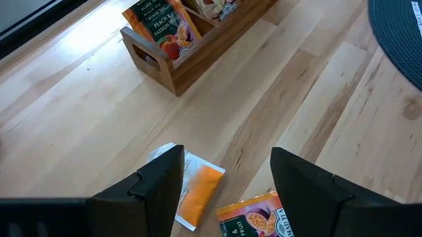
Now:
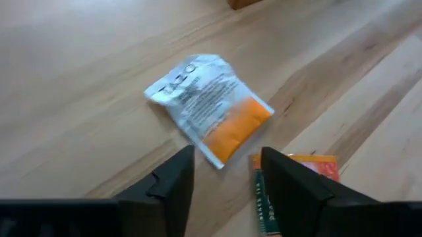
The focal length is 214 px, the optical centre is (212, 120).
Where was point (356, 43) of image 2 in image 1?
[288, 76]
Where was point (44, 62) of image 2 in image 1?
[60, 195]
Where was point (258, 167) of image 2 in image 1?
[222, 219]
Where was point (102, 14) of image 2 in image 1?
[88, 144]
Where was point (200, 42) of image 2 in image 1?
[158, 135]
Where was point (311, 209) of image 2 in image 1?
on the gripper
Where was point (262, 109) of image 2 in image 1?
[215, 172]
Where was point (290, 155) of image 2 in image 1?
[246, 201]
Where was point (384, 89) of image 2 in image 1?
[325, 107]
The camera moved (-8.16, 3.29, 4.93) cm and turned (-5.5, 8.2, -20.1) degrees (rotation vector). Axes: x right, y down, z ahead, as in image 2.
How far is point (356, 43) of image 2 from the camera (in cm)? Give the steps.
In image 1: (288, 76)
Lens distortion: small
Corrected for the turn = (288, 76) rotated by (5.5, -8.2, 20.1) degrees = (270, 80)
Disparity in x = 270 - 356 = -86 px
Pixels from centre = 270 - 212 = 58 px
Depth = (focal length * move right - pixels from centre * move ahead) / disparity = (214 * (-8.16) - 58 * 4.93) / (-86) = (-1746.24 - 285.94) / (-86) = -2032.18 / (-86) = 23.6 cm
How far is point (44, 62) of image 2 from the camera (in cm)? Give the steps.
In image 1: (60, 195)
Lens distortion: small
Corrected for the turn = (60, 195) rotated by (5.5, -8.2, 20.1) degrees = (-4, 113)
Disparity in y = 113 - 62 = 51 px
Pixels from centre = 113 - 120 = -7 px
Depth = (focal length * move down - pixels from centre * move ahead) / disparity = (214 * 3.29 - (-7) * 4.93) / 51 = (704.06 - (-34.51)) / 51 = 738.57 / 51 = 14.5 cm
